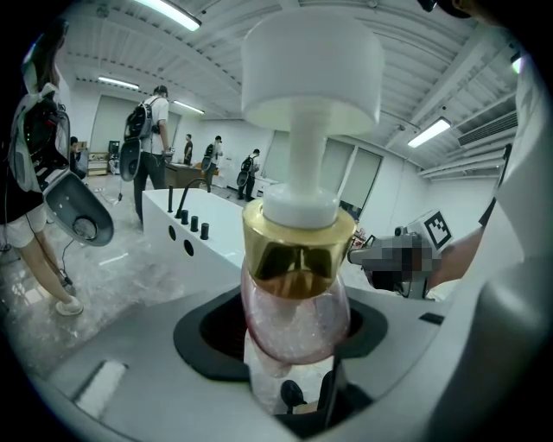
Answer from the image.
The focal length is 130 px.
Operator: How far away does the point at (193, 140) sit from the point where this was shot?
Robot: Around 190.6 inches.
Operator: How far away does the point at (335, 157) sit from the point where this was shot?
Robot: Around 138.2 inches.
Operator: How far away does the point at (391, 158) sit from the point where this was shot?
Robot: Around 108.0 inches.
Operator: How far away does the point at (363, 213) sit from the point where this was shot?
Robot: Around 129.6 inches.
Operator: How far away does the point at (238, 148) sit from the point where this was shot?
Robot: Around 170.2 inches.
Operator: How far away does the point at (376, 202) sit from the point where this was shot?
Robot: Around 122.5 inches.
